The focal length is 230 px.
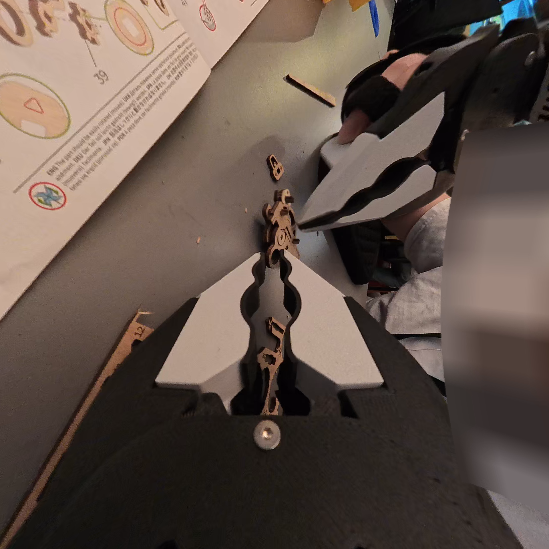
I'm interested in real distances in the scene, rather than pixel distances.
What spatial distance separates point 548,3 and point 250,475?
549mm

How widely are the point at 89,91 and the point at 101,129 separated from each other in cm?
1.1

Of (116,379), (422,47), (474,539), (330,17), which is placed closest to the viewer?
(474,539)

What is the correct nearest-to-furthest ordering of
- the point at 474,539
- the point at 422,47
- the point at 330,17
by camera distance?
the point at 474,539 → the point at 422,47 → the point at 330,17

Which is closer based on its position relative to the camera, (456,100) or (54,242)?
(54,242)

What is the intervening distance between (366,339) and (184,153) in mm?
115

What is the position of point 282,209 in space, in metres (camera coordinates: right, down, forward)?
(0.005, -0.041, 0.146)

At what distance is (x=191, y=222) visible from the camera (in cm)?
11.5

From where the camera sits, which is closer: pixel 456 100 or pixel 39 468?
pixel 39 468

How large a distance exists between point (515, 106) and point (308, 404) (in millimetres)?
238

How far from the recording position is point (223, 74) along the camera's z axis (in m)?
0.133

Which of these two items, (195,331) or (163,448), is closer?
(163,448)

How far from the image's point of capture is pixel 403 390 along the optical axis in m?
0.062

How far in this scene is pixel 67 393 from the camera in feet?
0.249

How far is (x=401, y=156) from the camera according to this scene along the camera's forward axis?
0.138 meters

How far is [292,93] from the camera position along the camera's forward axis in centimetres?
19.4

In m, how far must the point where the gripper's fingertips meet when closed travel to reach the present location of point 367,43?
0.474

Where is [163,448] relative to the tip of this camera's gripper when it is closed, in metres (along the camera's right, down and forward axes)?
(-0.023, 0.051, -0.105)

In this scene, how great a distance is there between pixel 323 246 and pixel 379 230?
15.9 cm

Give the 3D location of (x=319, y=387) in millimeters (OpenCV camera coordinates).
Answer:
(13, 32, 66)

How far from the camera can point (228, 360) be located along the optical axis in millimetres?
70

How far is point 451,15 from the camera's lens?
135.0 cm

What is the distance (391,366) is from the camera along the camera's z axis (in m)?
0.068

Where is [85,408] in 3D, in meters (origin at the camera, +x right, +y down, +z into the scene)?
(-0.064, 0.046, 0.078)

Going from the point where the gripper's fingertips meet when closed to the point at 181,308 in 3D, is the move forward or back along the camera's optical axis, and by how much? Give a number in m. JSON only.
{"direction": "back", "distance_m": 0.063}

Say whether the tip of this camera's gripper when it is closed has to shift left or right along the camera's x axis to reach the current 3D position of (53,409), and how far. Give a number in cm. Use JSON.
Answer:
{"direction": "left", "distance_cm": 6.9}
